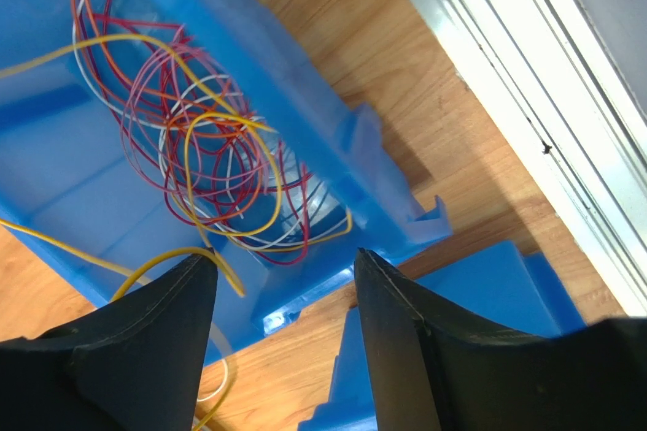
Input: Distance the end effector must still advance to draw even with the blue bin seen at (9, 146)? Roughly is fine.
Output: 74 millimetres
Input: left or right for the blue bin seen at (9, 146)
Output: left
